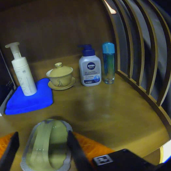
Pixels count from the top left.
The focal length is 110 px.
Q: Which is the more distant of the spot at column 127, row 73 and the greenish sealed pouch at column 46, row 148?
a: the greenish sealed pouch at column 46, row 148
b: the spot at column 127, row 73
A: b
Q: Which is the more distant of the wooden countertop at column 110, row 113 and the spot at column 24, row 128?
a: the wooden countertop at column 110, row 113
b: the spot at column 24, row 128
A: a
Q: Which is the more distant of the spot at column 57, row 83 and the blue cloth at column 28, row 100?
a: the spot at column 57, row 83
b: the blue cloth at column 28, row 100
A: a
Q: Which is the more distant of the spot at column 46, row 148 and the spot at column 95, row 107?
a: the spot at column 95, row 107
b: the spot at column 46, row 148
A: a
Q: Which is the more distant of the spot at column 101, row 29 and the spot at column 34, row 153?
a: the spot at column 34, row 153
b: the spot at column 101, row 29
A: b
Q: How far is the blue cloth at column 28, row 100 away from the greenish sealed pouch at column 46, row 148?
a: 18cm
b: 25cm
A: a
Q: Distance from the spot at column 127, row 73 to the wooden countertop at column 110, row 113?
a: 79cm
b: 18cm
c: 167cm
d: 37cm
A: b
